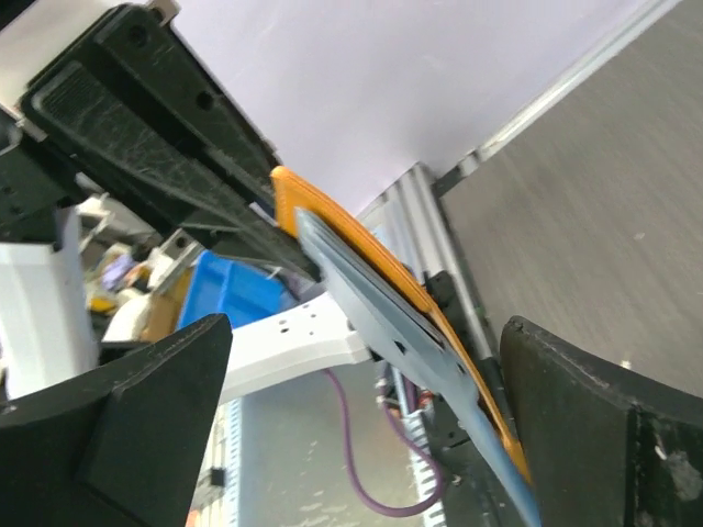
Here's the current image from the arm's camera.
> Compared with pixel (666, 414), is pixel (416, 477) farther from the camera?
Yes
> Could you tell me how far apart pixel (538, 463) and pixel (416, 477) really are?
41.3 centimetres
> State how much farther from the camera pixel (627, 164) is than pixel (538, 463).
33.9 centimetres
